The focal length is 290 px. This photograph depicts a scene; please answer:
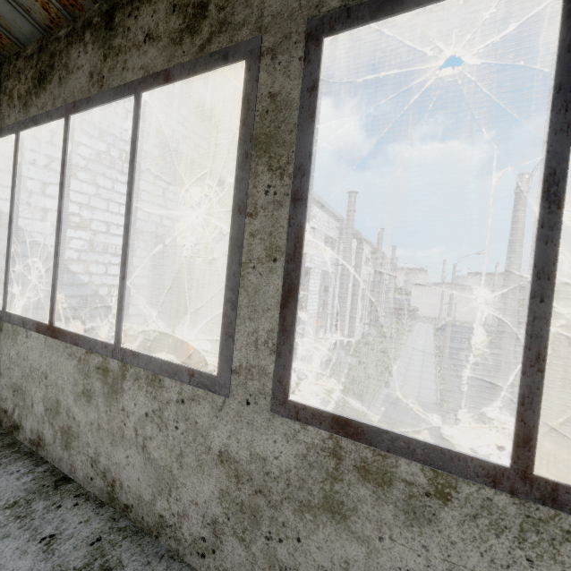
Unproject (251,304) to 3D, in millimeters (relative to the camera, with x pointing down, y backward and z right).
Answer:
(80, -1186, -138)

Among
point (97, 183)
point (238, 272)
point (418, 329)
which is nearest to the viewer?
point (238, 272)

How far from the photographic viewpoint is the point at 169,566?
50.8 inches

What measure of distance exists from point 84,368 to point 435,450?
186 centimetres

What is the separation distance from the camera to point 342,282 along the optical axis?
2142 centimetres

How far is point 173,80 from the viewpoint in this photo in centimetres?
143

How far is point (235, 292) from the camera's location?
123 cm

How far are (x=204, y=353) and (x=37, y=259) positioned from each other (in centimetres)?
604

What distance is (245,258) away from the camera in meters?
1.21

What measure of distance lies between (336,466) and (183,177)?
59.1 feet

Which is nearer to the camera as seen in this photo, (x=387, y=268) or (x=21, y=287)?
(x=21, y=287)

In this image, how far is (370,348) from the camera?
27136 millimetres

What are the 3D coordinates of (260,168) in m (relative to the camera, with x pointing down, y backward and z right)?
(-0.48, -1.18, -0.10)

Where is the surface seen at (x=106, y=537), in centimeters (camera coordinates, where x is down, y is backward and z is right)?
(123, -140, -87)

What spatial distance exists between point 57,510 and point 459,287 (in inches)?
2978

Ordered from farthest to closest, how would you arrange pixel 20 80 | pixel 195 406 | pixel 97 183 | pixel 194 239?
pixel 194 239
pixel 97 183
pixel 20 80
pixel 195 406

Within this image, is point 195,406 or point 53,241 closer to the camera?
point 195,406

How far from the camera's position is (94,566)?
1.26 meters

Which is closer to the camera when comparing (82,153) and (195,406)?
(195,406)

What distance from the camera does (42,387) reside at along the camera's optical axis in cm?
193

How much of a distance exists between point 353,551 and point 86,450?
5.18ft

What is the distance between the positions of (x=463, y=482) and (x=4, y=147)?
7.56 meters

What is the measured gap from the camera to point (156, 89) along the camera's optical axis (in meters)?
1.52
